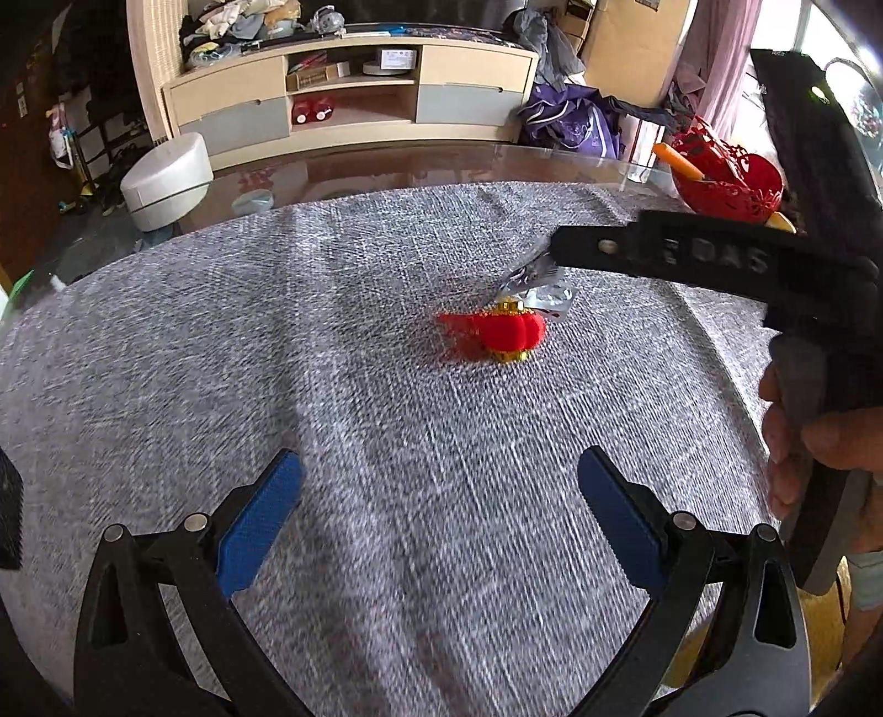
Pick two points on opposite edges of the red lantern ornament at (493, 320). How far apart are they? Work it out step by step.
True size ≈ 2.9 cm
Endpoints: (481, 345), (505, 299)
Size in pixels = √((505 − 481)² + (345 − 299)²) = 52 px
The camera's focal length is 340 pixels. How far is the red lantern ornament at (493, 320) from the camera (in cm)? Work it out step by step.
Depth = focal length × true size / size in pixels = 340 × 2.9 / 52 = 19.0 cm
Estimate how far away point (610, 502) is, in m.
0.083
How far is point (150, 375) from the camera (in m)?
0.161
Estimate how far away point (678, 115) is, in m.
1.116
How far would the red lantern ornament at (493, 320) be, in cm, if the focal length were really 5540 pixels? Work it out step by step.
Depth = focal length × true size / size in pixels = 5540 × 2.9 / 52 = 309.0 cm
